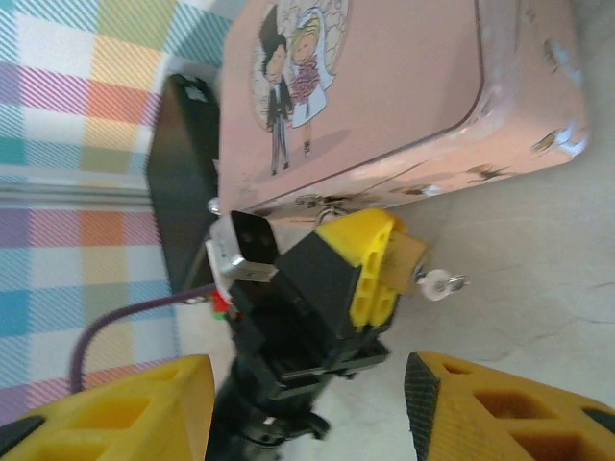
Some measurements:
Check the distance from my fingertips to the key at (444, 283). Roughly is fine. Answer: 5 in
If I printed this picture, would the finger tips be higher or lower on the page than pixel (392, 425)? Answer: higher
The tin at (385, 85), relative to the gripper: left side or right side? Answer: right
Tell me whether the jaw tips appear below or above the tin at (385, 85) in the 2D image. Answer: below
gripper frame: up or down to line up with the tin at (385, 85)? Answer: up
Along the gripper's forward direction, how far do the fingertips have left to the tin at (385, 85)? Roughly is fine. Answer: 5 in
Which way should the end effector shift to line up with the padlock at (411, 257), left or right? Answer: right
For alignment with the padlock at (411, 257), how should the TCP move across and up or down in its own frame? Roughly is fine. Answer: right by 2 in, down by 1 in
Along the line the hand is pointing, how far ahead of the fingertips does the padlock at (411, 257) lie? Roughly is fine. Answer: 4 in
